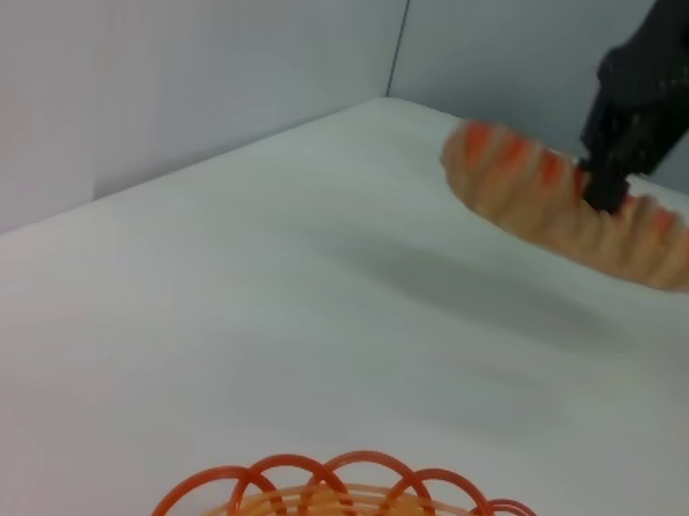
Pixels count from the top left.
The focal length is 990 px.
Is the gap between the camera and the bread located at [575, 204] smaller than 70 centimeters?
yes
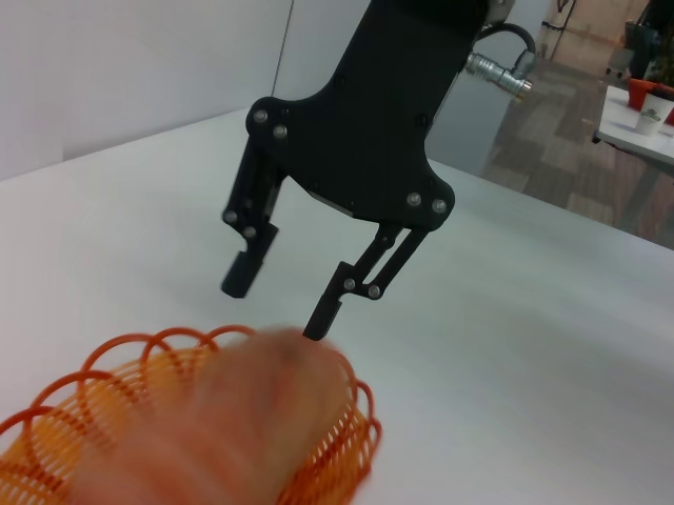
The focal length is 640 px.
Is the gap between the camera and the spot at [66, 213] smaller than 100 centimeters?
yes
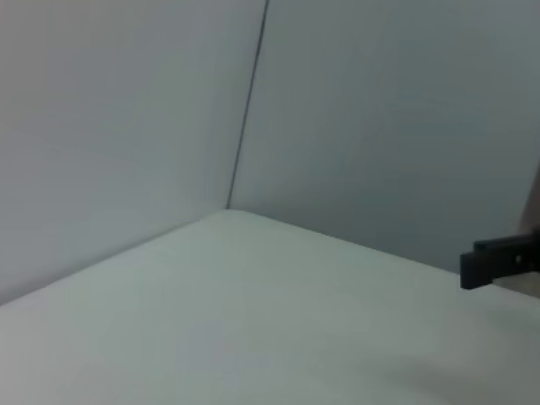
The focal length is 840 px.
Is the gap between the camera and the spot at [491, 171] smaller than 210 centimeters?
yes
